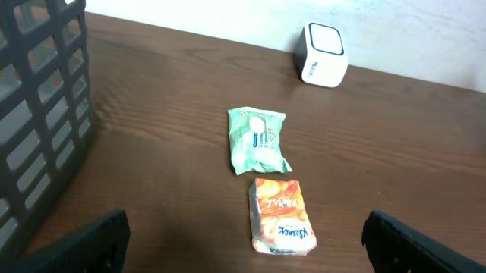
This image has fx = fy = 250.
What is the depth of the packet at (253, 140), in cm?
31.1
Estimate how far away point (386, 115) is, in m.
0.49
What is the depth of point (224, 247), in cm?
22.9
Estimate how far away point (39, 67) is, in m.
0.14
